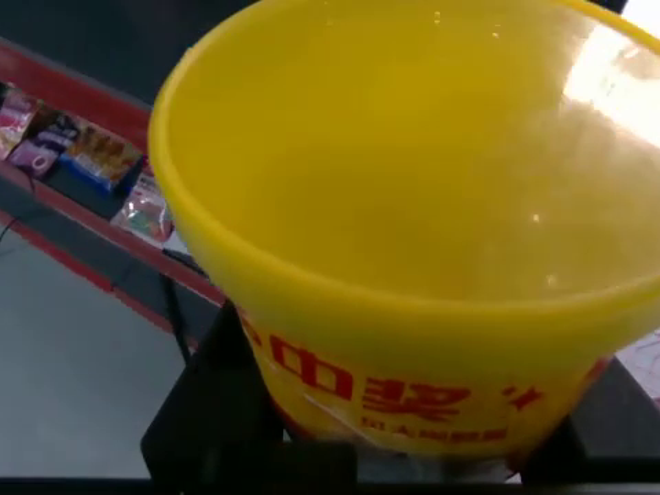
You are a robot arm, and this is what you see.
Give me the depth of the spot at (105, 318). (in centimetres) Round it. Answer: About 129 centimetres from the camera.
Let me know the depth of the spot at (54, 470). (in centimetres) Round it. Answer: It's about 112 centimetres away.
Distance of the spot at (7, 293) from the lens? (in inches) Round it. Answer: 54 inches or so.
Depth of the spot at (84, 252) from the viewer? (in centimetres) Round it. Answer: 131 centimetres or so.
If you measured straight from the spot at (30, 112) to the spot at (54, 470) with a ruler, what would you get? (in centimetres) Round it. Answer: Just about 84 centimetres.
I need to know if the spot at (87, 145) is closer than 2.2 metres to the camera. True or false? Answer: True
